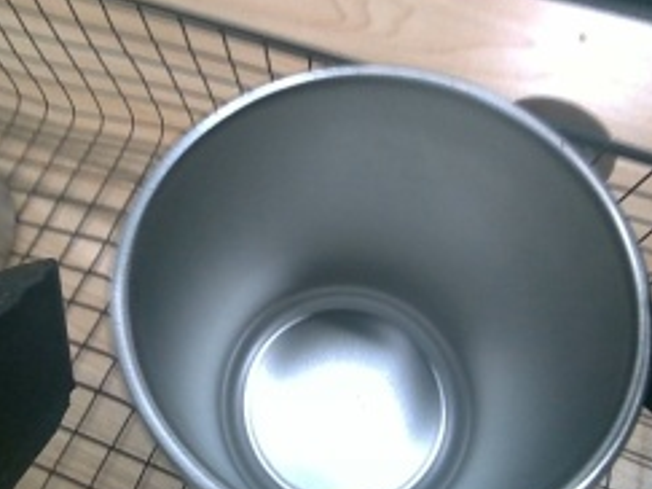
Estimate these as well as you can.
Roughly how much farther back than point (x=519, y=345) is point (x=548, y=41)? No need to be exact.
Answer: 16 centimetres
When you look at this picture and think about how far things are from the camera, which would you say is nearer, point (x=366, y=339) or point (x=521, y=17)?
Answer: point (x=366, y=339)
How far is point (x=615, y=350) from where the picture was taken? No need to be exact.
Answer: 9 centimetres
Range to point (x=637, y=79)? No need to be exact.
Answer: 25 centimetres
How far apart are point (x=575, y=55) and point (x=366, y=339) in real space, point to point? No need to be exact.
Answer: 19 centimetres
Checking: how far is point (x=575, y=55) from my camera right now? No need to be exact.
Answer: 26 centimetres
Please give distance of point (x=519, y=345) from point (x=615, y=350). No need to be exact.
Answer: 2 centimetres
